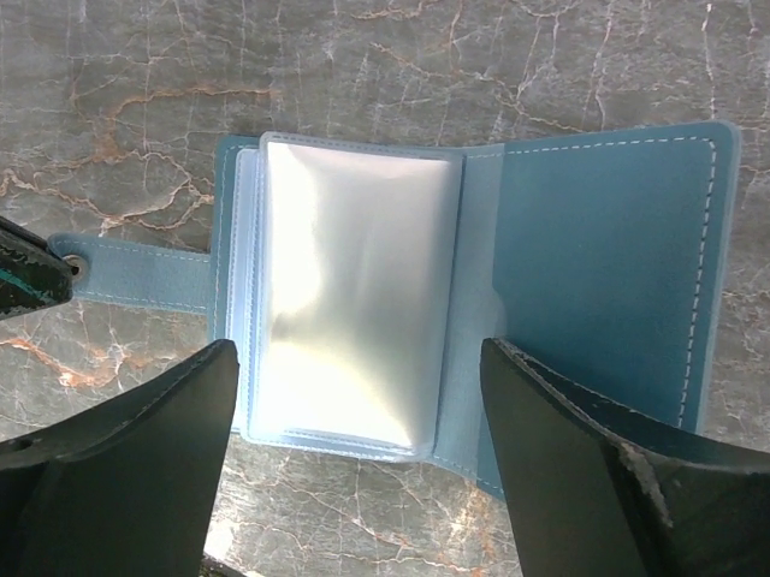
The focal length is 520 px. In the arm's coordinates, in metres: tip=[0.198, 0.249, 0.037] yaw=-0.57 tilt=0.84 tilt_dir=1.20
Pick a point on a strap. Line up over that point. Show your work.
Strap: at (134, 275)
Spot straight below the gripper: (368, 343)
Error right in the image ≈ -0.085 m
Error up in the image ≈ 0.020 m
Image right, in the arm's axes = (cos(yaw), sin(yaw)) = (cos(-0.57), sin(-0.57)) = (0.842, -0.540)
Image up, in the arm's axes = (-sin(yaw), cos(yaw)) = (0.540, 0.842)
Move = error right × image right + error up × image up = -0.085 × (0.842, -0.540) + 0.020 × (0.540, 0.842) = (-0.061, 0.063) m
New position = tip + move = (0.198, 0.249) + (-0.061, 0.063) = (0.137, 0.312) m
Length of the move = √((-0.061)² + 0.063²) = 0.088 m
Lined up already (within 0.02 m)? 0.088 ≥ 0.02, so no
